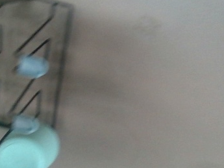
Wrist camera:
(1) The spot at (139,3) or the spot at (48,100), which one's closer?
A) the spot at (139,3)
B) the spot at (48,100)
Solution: A)
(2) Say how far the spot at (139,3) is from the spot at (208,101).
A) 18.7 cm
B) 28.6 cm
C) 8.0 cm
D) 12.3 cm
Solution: A)
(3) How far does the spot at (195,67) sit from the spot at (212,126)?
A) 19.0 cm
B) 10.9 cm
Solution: B)
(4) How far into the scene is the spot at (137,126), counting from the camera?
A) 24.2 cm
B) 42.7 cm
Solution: B)
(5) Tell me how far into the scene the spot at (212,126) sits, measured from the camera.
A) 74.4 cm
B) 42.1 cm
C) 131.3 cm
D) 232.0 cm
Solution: B)
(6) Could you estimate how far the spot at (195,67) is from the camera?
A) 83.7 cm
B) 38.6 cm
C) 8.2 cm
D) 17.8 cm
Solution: B)
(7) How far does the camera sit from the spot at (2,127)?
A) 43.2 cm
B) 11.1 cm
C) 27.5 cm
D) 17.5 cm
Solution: A)
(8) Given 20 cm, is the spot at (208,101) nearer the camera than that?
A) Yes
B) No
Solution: B)
